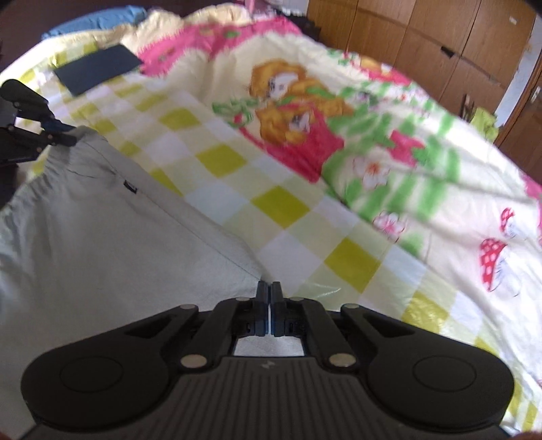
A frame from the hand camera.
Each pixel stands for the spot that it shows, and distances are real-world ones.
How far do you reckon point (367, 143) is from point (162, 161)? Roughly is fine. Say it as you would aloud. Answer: thirty-four centimetres
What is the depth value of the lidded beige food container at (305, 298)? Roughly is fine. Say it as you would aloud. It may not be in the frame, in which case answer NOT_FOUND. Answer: NOT_FOUND
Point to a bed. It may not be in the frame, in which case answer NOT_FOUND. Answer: (237, 162)
